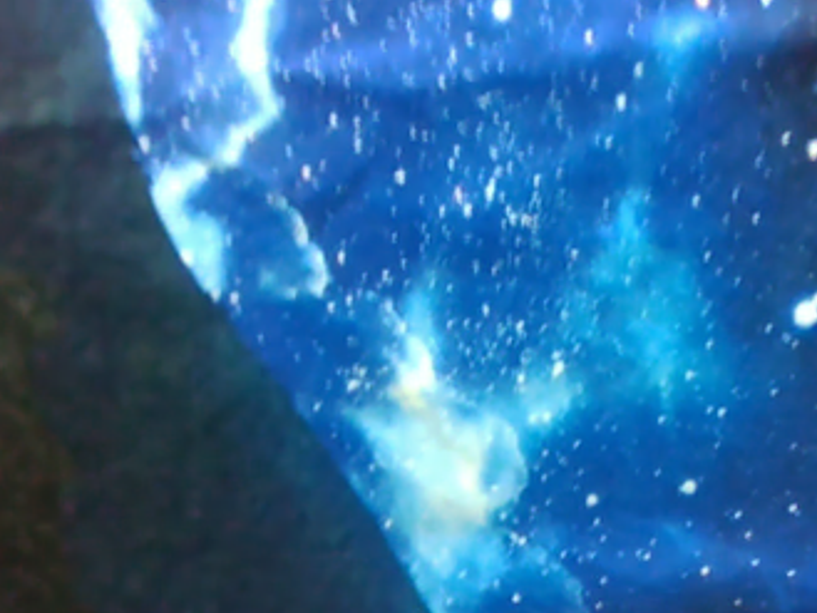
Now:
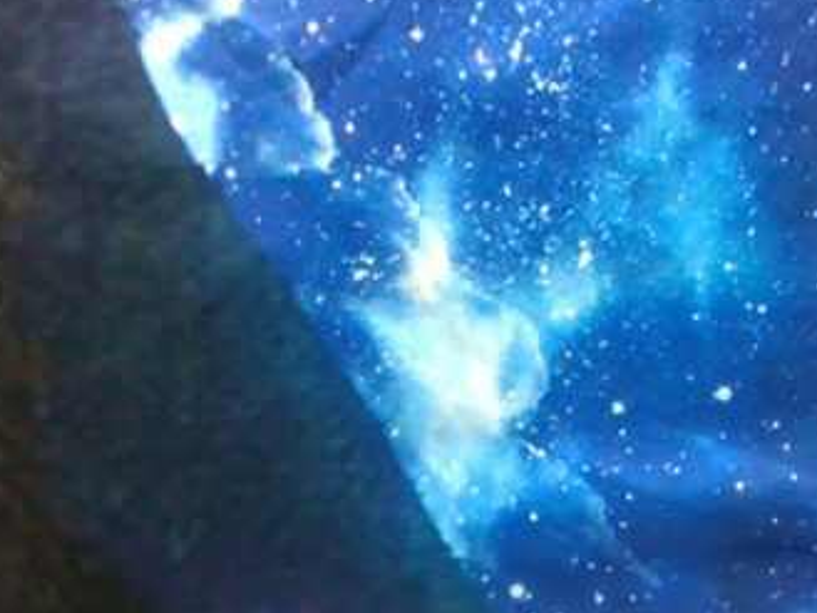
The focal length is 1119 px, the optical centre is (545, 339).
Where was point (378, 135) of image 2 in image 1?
[367, 262]
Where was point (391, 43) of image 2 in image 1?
[377, 184]
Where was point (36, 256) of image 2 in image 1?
[60, 373]
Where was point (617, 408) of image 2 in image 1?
[591, 500]
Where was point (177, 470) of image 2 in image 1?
[191, 559]
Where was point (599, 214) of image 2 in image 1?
[570, 329]
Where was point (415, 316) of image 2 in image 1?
[404, 420]
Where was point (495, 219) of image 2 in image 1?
[475, 334]
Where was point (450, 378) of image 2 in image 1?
[437, 475]
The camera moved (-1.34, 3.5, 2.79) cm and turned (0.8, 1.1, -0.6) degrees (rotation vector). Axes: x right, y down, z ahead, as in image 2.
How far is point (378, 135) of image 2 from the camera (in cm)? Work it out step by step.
In image 1: (367, 262)
Lens distortion: small
Corrected for the turn = (367, 262) rotated by (-0.8, -1.1, 0.6) degrees = (346, 275)
Shift in y = 275 - 135 = 140 px
Pixels from centre = 275 - 339 = -64 px
Depth = (focal length × move down - pixels from centre × move ahead) / shift = (1119 × 3.5 - (-64) × 2.79) / 140 = (3916.5 - (-178.56)) / 140 = 4095.06 / 140 = 29.3 cm
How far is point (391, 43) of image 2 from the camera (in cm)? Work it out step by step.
In image 1: (377, 184)
Lens distortion: small
Corrected for the turn = (377, 184) rotated by (-0.8, -1.1, 0.6) degrees = (357, 198)
Shift in y = 198 - 43 = 155 px
Pixels from centre = 198 - 339 = -141 px
Depth = (focal length × move down - pixels from centre × move ahead) / shift = (1119 × 3.5 - (-141) × 2.79) / 155 = (3916.5 - (-393.39)) / 155 = 4309.89 / 155 = 27.8 cm
